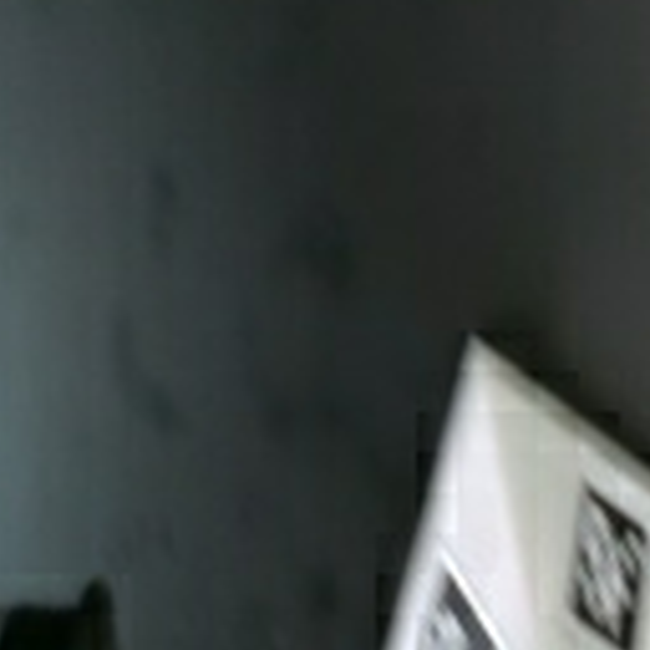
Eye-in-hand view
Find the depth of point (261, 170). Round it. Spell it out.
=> twenty-one centimetres
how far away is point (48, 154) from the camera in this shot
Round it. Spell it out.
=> twenty-two centimetres
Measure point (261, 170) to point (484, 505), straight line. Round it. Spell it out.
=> eight centimetres
